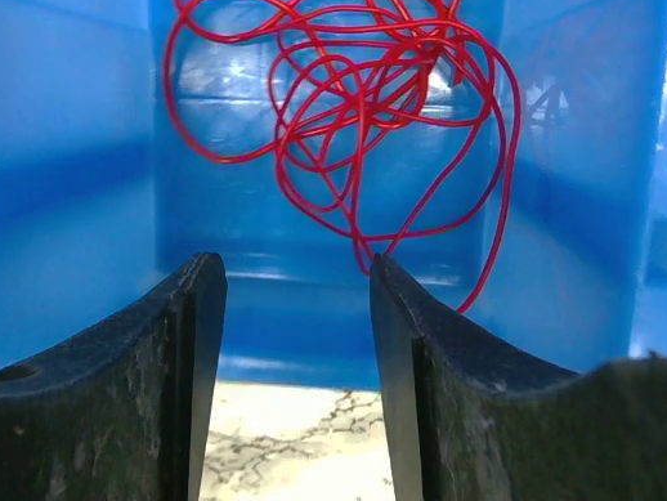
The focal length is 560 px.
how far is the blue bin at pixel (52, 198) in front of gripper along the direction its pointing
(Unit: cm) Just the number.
1.2
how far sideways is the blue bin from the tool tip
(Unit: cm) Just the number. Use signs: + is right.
-6.4
